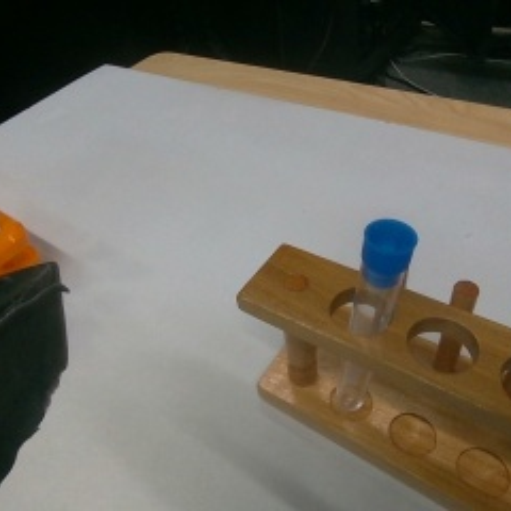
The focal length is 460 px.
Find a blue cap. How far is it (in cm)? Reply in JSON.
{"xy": [390, 239], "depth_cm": 14.4}
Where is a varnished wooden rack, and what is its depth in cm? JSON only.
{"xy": [450, 429], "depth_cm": 20.3}
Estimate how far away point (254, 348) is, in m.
0.267
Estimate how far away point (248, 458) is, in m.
0.223
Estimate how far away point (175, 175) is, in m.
0.407
